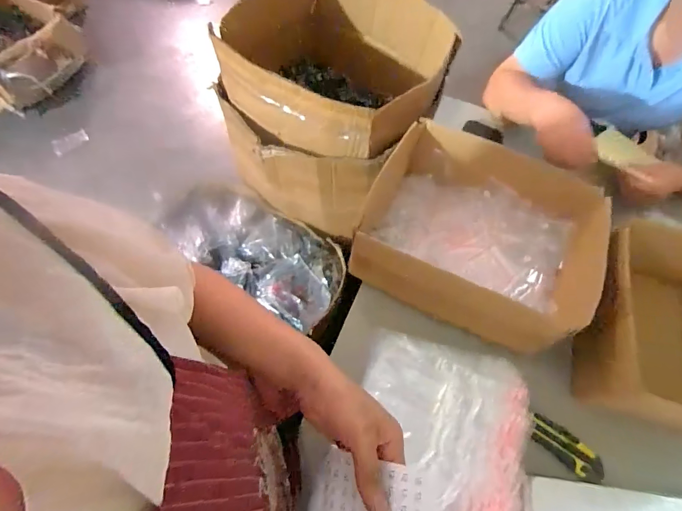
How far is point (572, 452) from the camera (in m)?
0.523
